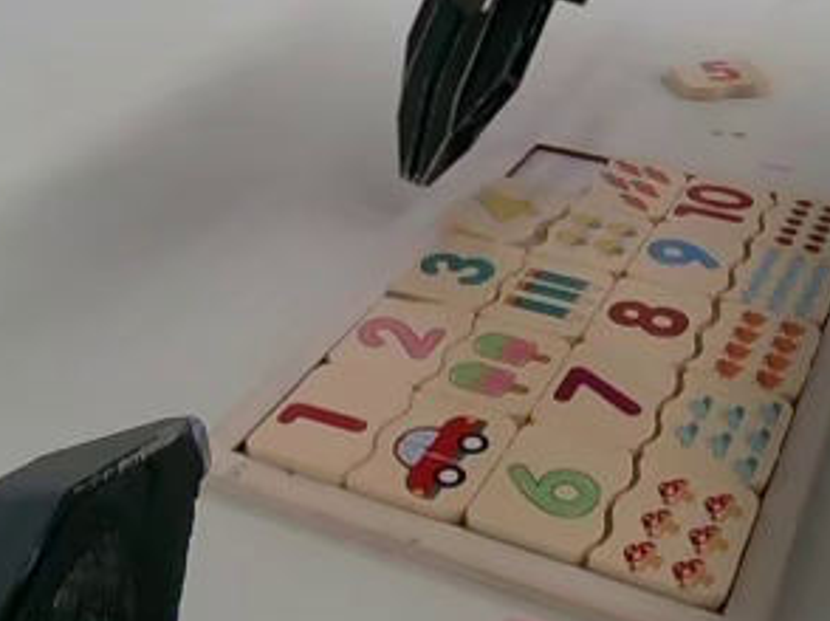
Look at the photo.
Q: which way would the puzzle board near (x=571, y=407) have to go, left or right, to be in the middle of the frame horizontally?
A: left
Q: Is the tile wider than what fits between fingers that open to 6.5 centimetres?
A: no
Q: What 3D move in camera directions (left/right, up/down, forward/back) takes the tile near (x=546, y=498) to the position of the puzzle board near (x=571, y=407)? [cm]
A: right by 0.8, up by 1.8, forward by 2.6
